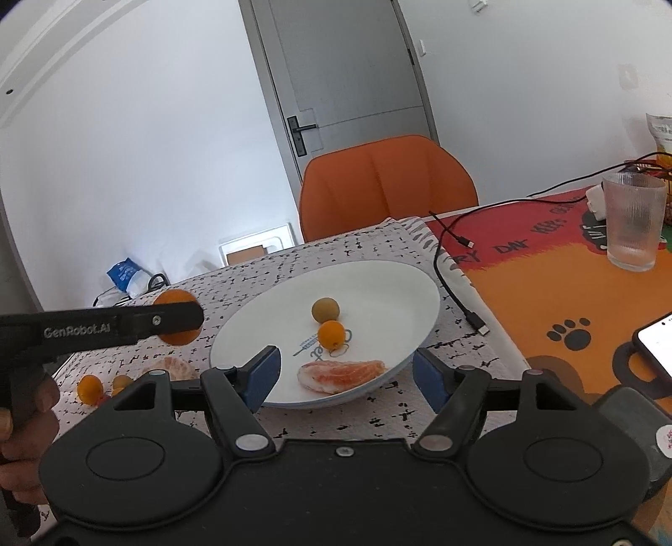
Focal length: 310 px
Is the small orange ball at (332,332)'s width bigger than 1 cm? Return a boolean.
True
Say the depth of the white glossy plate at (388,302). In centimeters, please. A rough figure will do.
30 cm.
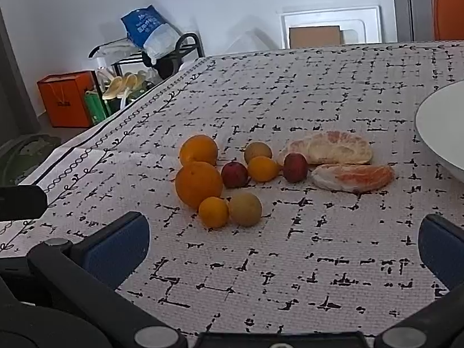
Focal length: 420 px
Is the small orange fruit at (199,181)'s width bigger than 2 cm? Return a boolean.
True
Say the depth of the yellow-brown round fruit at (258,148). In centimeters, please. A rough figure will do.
40 cm.
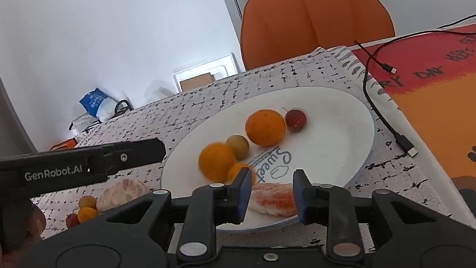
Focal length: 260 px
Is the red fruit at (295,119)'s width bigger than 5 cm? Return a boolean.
False
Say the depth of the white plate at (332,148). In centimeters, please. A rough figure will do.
24 cm.
